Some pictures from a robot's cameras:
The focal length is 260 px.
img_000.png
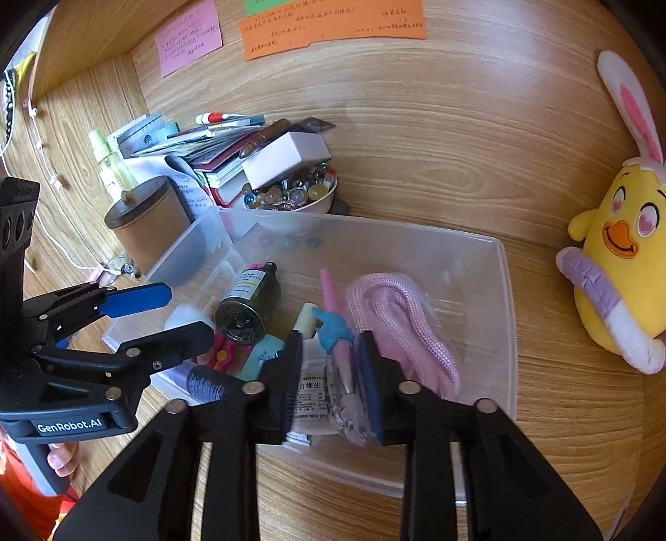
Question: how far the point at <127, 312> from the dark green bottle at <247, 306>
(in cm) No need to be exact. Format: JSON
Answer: {"value_cm": 9}

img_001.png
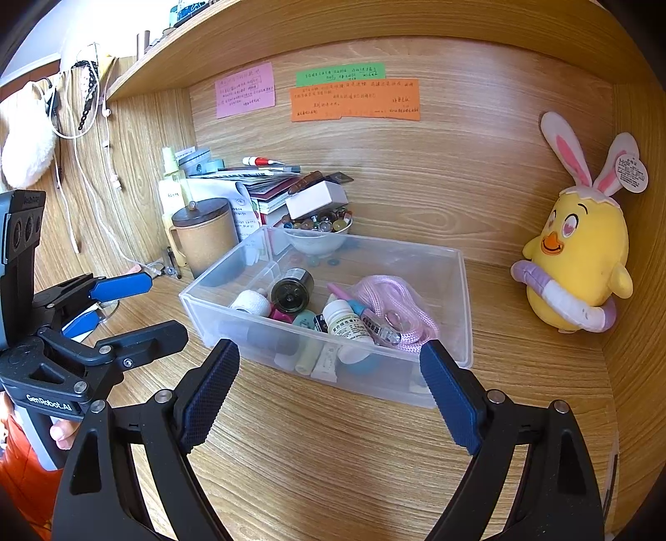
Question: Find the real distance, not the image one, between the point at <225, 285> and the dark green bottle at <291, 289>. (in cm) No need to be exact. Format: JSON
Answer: {"value_cm": 8}

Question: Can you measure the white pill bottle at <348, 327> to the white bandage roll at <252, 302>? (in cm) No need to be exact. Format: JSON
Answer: {"value_cm": 11}

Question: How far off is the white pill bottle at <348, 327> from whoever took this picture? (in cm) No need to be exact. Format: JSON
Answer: {"value_cm": 20}

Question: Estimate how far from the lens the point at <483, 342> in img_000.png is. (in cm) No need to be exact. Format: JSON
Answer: {"value_cm": 14}

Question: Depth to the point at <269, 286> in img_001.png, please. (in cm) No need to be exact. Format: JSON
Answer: {"value_cm": 35}

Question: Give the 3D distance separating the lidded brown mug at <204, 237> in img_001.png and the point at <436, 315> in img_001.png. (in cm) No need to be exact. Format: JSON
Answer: {"value_cm": 31}

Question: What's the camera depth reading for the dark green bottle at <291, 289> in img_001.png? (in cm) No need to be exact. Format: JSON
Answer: {"value_cm": 27}

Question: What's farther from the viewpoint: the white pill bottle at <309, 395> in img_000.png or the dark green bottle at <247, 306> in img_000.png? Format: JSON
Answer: {"value": "dark green bottle"}

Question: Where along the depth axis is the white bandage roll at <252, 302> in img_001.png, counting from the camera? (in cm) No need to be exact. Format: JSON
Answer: {"value_cm": 25}

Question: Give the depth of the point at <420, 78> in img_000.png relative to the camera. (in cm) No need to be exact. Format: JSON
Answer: {"value_cm": 18}

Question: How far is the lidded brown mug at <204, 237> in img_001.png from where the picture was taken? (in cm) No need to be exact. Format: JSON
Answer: {"value_cm": 32}

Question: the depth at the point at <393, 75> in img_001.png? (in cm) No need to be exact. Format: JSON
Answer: {"value_cm": 27}

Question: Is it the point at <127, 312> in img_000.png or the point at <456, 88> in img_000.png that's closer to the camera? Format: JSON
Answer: {"value": "point at <127, 312> in img_000.png"}

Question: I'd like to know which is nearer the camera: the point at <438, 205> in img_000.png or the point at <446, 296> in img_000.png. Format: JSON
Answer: {"value": "point at <446, 296> in img_000.png"}

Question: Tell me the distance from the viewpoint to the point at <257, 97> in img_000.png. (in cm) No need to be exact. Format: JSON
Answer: {"value_cm": 26}

